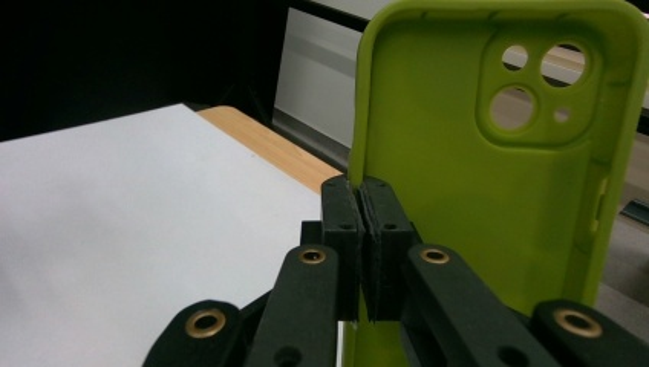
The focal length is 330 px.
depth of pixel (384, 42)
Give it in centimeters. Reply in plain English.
From the lens, pixel (384, 42) is about 10.5 centimeters away.
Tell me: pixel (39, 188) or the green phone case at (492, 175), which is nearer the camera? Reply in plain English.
Weighing pixel (39, 188) against the green phone case at (492, 175) for camera distance, the nearer is the green phone case at (492, 175).
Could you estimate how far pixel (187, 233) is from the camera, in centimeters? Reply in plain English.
Along the camera's viewing axis, pixel (187, 233) is 35.0 centimeters out.
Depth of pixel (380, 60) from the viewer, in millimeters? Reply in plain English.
Along the camera's viewing axis, pixel (380, 60) is 107 millimeters out.
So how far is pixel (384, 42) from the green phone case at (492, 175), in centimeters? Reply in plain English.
Pixel (384, 42) and the green phone case at (492, 175) sit about 5.4 centimeters from each other.
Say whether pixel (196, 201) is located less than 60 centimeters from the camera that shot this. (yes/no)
Yes.
